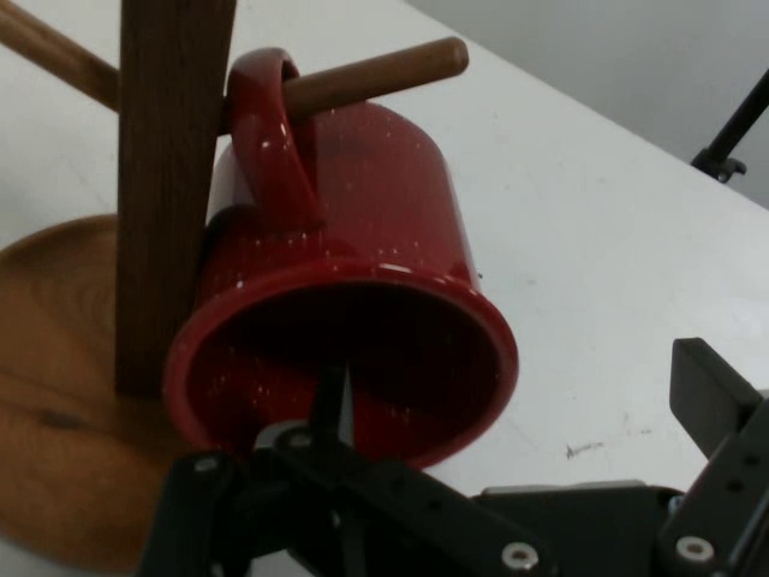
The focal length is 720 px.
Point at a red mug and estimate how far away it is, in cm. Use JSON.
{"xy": [338, 261], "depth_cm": 17.6}
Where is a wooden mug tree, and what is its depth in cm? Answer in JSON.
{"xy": [89, 441], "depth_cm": 25.0}
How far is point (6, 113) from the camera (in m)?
0.35
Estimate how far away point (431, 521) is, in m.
0.10
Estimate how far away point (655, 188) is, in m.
0.48
